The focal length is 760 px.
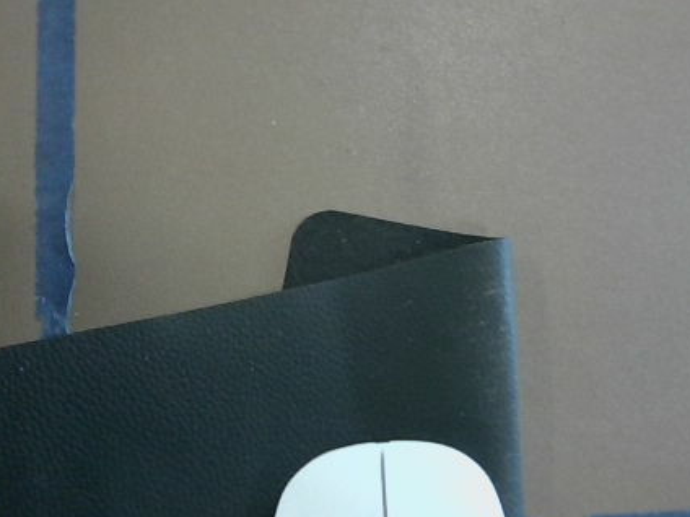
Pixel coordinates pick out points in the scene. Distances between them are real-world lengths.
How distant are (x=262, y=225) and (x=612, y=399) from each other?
108mm

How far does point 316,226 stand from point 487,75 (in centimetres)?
6.9

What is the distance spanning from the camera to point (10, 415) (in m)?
0.187

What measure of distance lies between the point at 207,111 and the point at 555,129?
0.100 meters

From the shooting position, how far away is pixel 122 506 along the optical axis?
0.186 m

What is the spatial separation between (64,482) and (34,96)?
0.102 m

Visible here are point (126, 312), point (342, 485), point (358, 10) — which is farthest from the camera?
point (358, 10)

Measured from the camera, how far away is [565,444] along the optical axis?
0.205 m

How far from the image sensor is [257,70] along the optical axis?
0.216m

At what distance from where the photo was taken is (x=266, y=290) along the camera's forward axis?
204 millimetres

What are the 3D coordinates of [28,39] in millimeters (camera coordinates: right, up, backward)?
(-86, 59, -210)

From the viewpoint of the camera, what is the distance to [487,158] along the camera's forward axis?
0.219m

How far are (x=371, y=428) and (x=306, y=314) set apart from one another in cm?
3.5

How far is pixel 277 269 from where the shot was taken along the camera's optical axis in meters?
0.205

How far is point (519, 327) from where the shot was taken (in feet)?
0.689

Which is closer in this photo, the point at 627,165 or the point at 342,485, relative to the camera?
the point at 342,485

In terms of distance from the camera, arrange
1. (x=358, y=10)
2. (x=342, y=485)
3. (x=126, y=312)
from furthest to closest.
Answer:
(x=358, y=10) > (x=126, y=312) > (x=342, y=485)

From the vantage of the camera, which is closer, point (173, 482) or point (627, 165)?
point (173, 482)

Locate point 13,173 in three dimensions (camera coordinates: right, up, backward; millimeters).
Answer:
(-87, 22, -202)

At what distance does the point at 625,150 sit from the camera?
22.5cm

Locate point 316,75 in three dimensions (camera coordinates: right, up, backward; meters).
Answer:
(-0.008, 0.052, -0.218)

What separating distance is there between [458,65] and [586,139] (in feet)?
0.142
